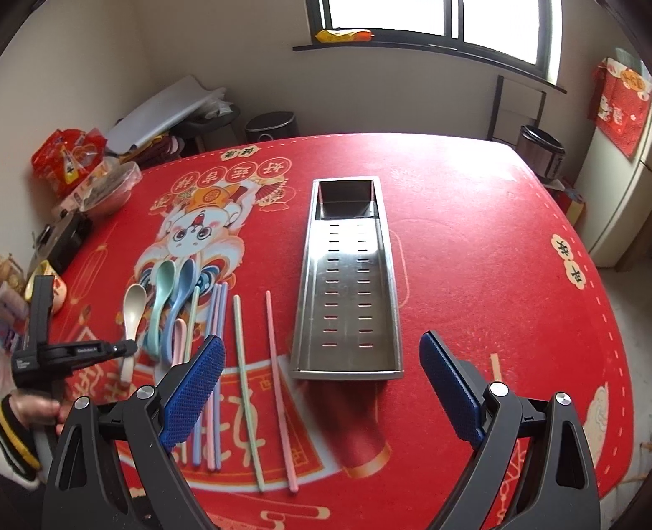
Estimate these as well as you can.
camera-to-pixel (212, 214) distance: 41.9 cm
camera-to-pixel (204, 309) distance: 29.9 cm
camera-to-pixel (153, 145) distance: 71.3 cm
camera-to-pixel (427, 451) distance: 18.0 cm
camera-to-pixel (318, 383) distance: 23.6 cm
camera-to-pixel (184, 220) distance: 42.1 cm
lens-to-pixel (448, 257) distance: 31.5 cm
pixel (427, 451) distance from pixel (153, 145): 108.4 cm
